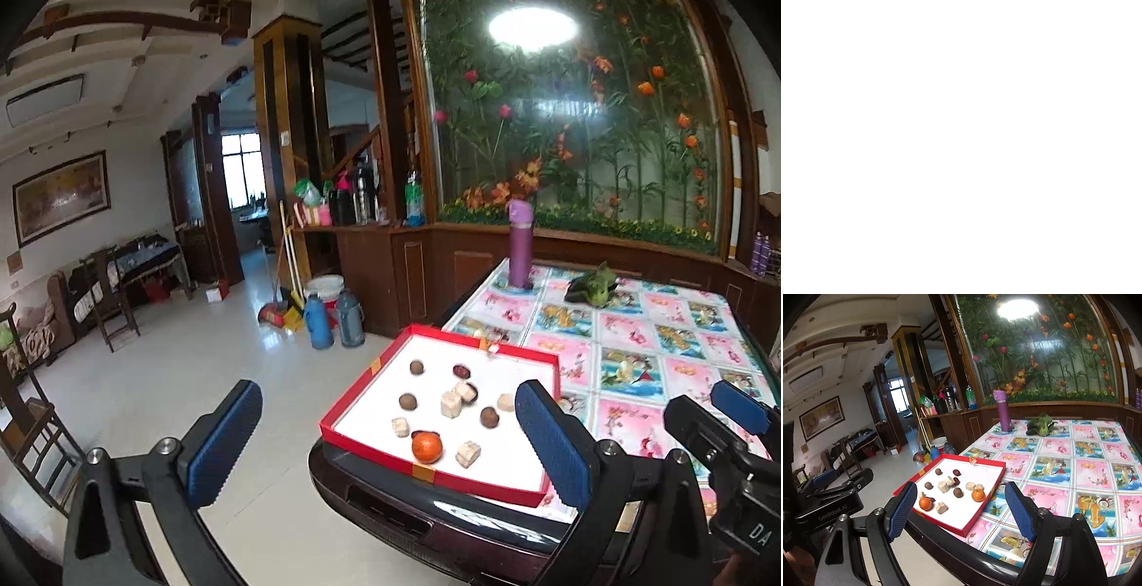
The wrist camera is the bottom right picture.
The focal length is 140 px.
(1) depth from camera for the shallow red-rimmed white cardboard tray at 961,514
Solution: 0.286 m, roughly.
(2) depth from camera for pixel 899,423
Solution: 3.487 m, roughly.
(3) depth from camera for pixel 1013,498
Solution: 0.095 m, roughly.
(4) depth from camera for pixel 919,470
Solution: 2.110 m, roughly.
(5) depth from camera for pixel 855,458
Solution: 2.595 m, roughly.
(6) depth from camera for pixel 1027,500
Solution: 0.085 m, roughly.
